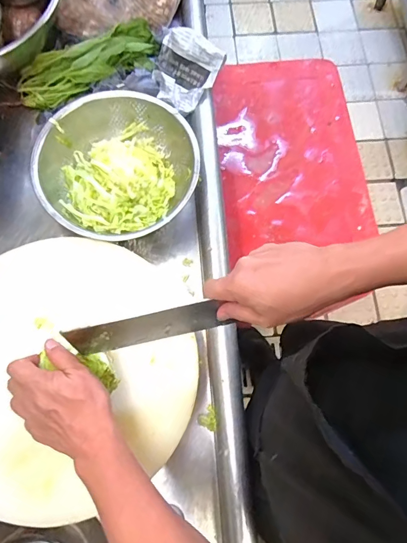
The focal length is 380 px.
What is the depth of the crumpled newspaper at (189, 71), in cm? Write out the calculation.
Edge pixels: (202, 35), (159, 99)
Physical size ≈ 13.8 cm
Size in pixels = √((202 - 159)² + (99 - 35)²) = 77 px
Depth = focal length × physical size / size in pixels = 380 × 13.8 / 77 = 68.1 cm
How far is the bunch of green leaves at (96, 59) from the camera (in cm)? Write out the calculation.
Edge pixels: (17, 93), (153, 34)
Physical size ≈ 27.2 cm
Size in pixels = √((153 - 17)² + (93 - 34)²) = 148 px
Depth = focal length × physical size / size in pixels = 380 × 27.2 / 148 = 69.8 cm
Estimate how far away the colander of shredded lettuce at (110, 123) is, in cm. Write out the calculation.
Edge pixels: (30, 166), (200, 166)
Physical size ≈ 28.1 cm
Size in pixels = 200 - 30 = 170 px
Depth = focal length × physical size / size in pixels = 380 × 28.1 / 170 = 62.8 cm
